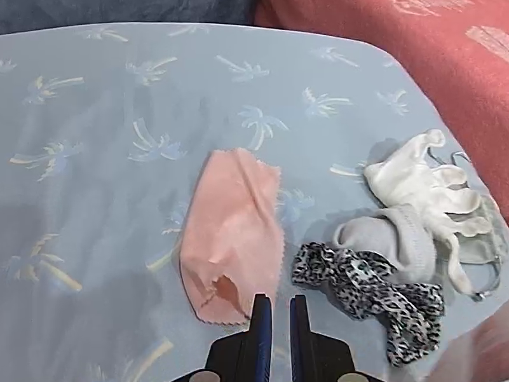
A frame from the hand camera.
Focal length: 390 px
Question: I'd like to know the distance between the leopard-print scrap at (376, 292) and the pink cloth at (234, 229).
Answer: ~9.6 centimetres

Question: Is the pink cloth at (234, 229) small enough across to fit a 3.4 centimetres opening? True or false?
Answer: false

Question: Along the viewing direction, how far away is the grey sock at (395, 239)?
Answer: ~23.4 centimetres

